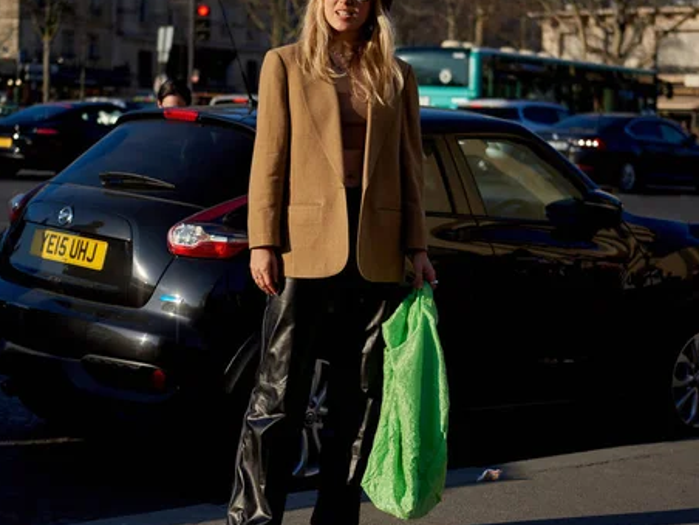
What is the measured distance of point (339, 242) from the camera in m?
4.32

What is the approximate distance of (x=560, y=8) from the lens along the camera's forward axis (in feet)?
244

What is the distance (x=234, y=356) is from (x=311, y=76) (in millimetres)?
1543

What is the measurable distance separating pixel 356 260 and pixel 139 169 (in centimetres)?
186

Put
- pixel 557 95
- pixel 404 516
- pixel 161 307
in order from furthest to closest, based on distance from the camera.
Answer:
pixel 557 95
pixel 161 307
pixel 404 516

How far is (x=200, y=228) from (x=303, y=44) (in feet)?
4.61

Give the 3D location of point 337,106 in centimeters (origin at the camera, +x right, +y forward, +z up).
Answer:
(-3, 432, 45)

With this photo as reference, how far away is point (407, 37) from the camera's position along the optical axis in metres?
74.9

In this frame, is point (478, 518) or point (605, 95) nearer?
point (478, 518)

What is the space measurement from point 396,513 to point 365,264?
75 cm

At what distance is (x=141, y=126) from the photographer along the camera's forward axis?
6.28 m

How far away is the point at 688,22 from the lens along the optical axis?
78764 mm

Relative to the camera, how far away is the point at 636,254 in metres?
6.86

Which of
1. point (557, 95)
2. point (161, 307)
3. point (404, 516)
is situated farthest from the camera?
point (557, 95)

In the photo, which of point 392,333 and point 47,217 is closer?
point 392,333

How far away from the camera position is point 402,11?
73.9 metres

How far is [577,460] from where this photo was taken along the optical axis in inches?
240

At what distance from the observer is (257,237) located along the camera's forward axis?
431 cm

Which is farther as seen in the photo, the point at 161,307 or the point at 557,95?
the point at 557,95

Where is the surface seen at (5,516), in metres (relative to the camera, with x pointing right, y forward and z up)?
(-1.24, 5.41, -0.92)

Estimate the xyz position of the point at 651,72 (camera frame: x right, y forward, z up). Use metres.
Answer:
(9.53, 47.62, 6.00)

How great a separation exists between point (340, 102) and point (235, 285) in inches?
54.2

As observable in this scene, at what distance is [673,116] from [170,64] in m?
49.0
